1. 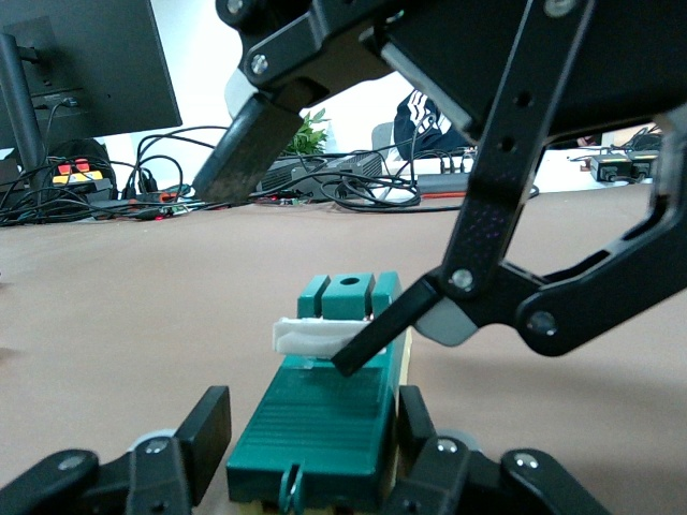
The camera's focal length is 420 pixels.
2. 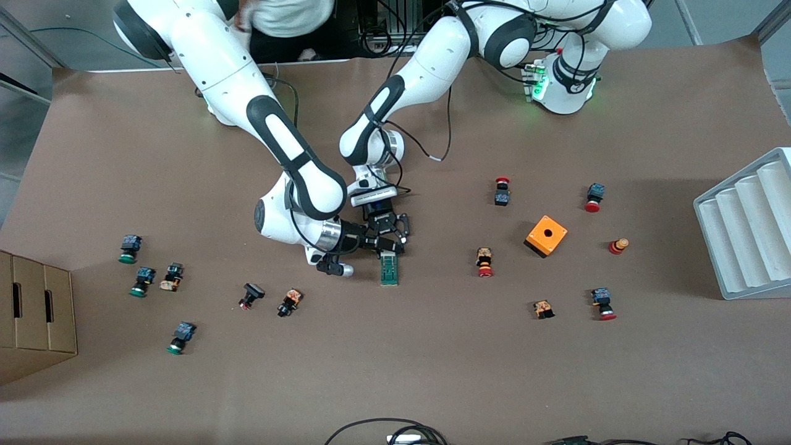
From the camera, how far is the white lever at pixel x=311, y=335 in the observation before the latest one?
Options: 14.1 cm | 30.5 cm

14.1 cm

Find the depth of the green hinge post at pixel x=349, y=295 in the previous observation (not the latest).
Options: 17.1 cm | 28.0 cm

17.1 cm

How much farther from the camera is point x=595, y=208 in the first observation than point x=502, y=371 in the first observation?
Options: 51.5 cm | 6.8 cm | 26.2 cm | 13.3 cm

26.2 cm

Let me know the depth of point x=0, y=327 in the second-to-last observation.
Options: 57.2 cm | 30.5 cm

30.5 cm

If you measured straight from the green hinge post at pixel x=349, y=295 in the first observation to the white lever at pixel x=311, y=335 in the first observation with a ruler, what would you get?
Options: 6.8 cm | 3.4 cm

3.4 cm

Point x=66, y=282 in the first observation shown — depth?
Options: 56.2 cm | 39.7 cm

39.7 cm

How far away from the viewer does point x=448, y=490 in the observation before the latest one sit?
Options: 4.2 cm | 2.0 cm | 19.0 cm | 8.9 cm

8.9 cm

